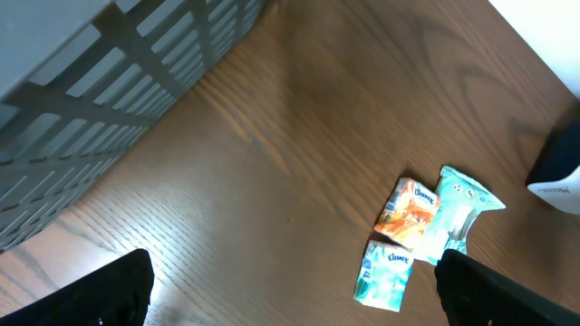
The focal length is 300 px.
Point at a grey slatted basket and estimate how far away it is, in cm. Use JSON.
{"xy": [101, 90], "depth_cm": 14.3}
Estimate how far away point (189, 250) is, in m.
0.327
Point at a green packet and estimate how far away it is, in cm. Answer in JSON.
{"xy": [387, 259], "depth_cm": 33.8}
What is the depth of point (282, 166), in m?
0.344
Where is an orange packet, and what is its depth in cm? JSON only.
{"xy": [408, 214], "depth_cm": 34.1}
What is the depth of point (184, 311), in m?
0.327
